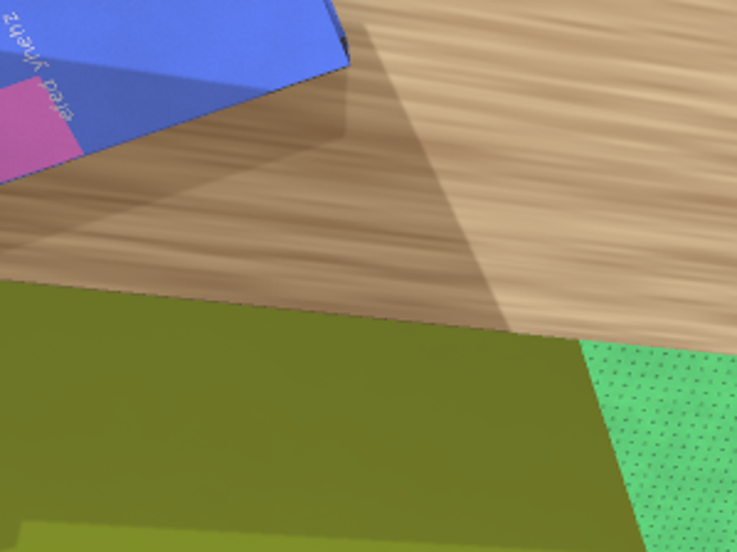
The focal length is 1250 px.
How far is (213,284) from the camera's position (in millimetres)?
372

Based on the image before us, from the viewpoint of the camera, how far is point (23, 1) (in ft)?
0.99

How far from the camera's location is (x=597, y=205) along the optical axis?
36.5 centimetres

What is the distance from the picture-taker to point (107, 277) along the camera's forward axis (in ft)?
1.21

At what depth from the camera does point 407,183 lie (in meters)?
0.36

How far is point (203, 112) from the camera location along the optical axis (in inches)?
12.68

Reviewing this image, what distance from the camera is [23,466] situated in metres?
0.59
